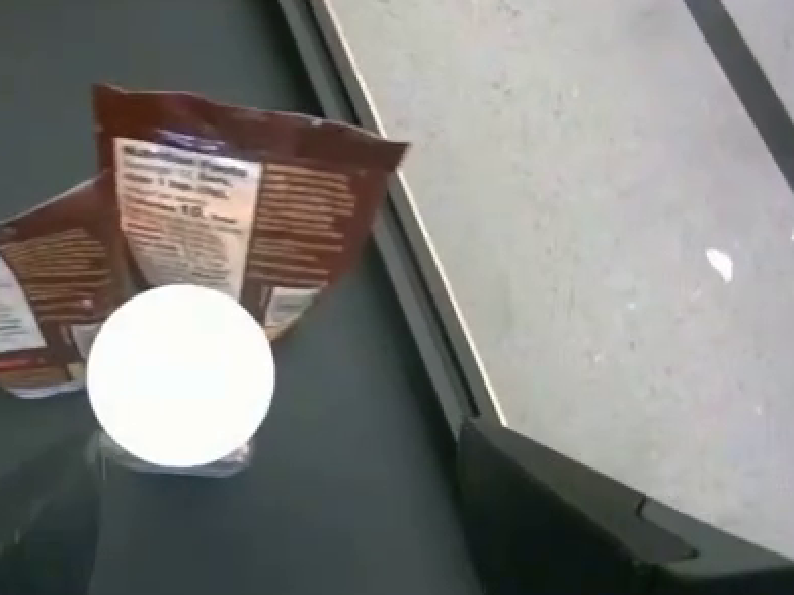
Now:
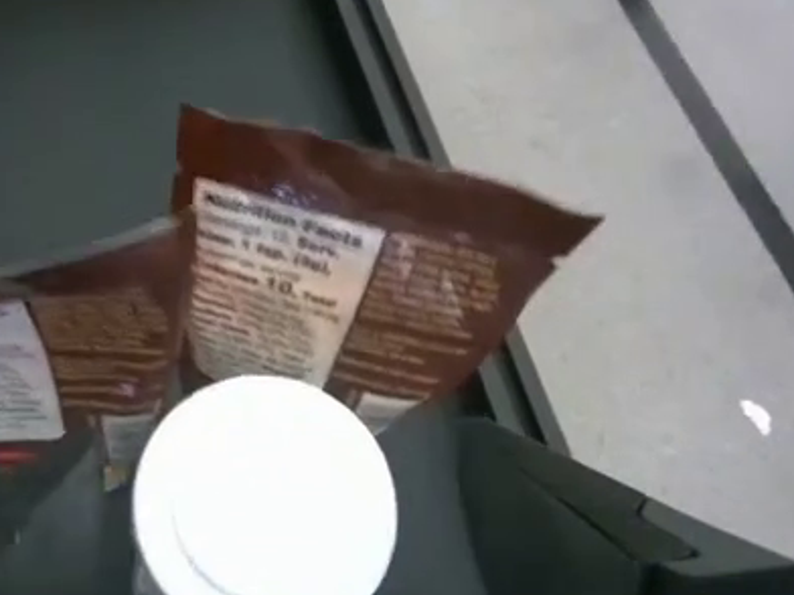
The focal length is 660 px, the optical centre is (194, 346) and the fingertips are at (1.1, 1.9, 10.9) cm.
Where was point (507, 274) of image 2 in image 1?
[357, 187]
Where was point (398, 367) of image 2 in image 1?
[295, 264]
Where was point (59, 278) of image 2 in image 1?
[16, 229]
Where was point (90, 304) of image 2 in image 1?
[44, 243]
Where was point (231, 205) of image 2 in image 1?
[144, 153]
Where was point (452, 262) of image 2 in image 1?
[316, 182]
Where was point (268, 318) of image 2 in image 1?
[189, 236]
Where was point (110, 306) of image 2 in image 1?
[59, 243]
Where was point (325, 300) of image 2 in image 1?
[227, 219]
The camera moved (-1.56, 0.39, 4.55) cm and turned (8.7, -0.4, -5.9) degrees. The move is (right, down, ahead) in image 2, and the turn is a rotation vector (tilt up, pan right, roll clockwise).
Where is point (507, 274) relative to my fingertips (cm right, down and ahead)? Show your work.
In image 1: (357, 187)
Lens distortion: small
Without the rotation = (357, 187) rotated by (-8.7, 0.4, 5.9) degrees = (368, 307)
Disparity in x = 368 − 507 = -139 px
Pixels from centre = 368 − 194 = 174 px
Depth = (focal length × move right − pixels from centre × move ahead) / disparity = (660 × (-1.56) − 174 × 4.55) / (-139) = (-1029.6 − 791.7) / (-139) = -1821.3 / (-139) = 13.1 cm
Right of the camera = (x − centre x) × depth / focal length = (507 − 194) × 13.1 / 660 = 6.2 cm
Down from the camera = (y − centre y) × depth / focal length = (274 − 346) × 13.1 / 660 = -1.4 cm
Offset = (right, down, depth) − fingertips = (6.2, -1.4, 13.1) − (1.1, 1.9, 10.9) = (5.1, -3.3, 2.2) cm
Between the fingers? no
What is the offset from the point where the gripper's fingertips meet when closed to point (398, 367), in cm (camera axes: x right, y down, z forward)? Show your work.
In image 1: (295, 264)
Lens distortion: small
Without the rotation = (295, 264) rotated by (-8.7, 0.4, 5.9) degrees = (302, 375)
Disparity in x = 302 − 398 = -96 px
Pixels from centre = 302 − 194 = 108 px
Depth = (focal length × move right − pixels from centre × move ahead) / disparity = (660 × (-1.56) − 108 × 4.55) / (-96) = (-1029.6 − 491.4) / (-96) = -1521 / (-96) = 15.8 cm
Right of the camera = (x − centre x) × depth / focal length = (398 − 194) × 15.8 / 660 = 4.9 cm
Down from the camera = (y − centre y) × depth / focal length = (367 − 346) × 15.8 / 660 = 0.5 cm
Offset = (right, down, depth) − fingertips = (4.9, 0.5, 15.8) − (1.1, 1.9, 10.9) = (3.8, -1.4, 4.9) cm
Between the fingers? no
